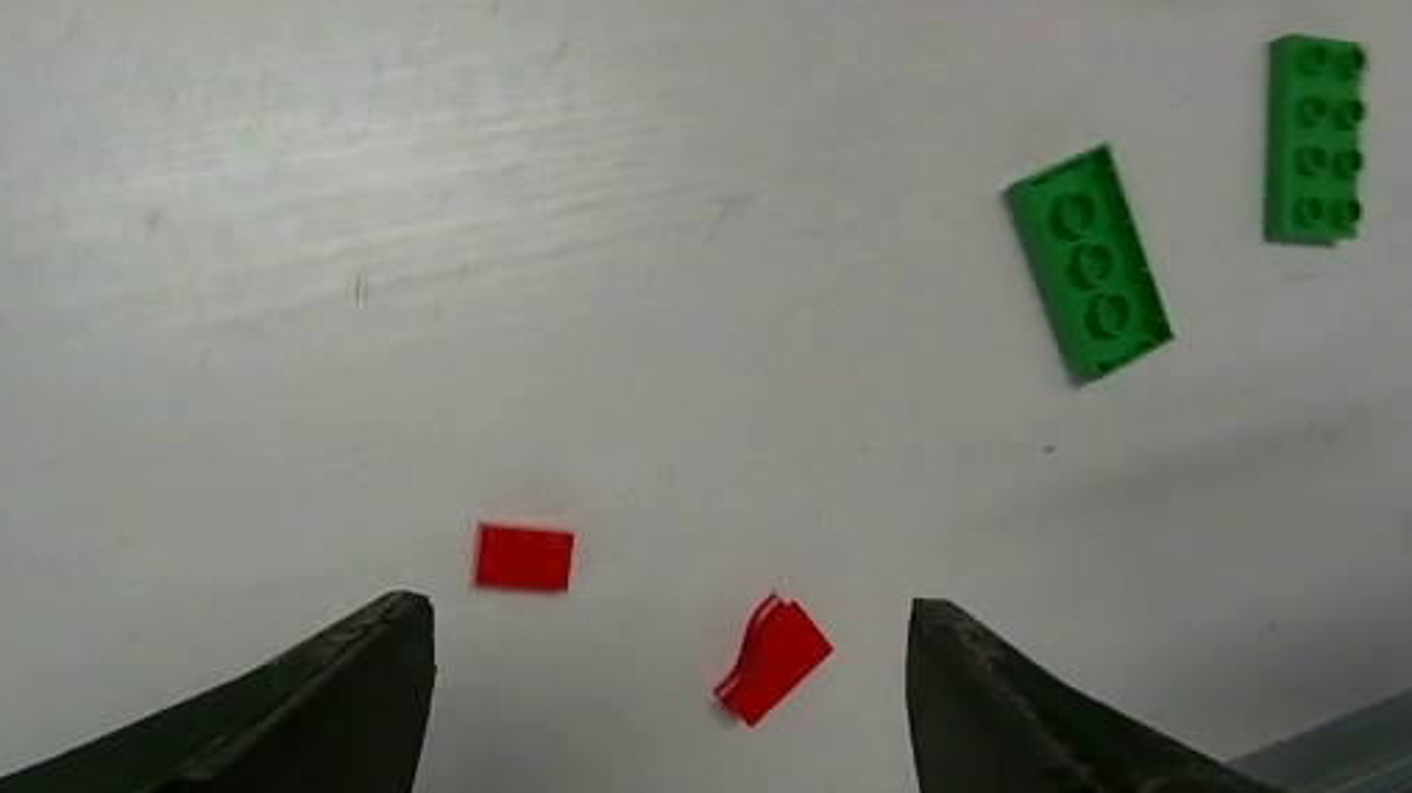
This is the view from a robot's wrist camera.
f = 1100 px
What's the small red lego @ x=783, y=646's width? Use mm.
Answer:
20 mm.
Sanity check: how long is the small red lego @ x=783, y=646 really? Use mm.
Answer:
33 mm.
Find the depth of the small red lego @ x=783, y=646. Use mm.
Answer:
299 mm.
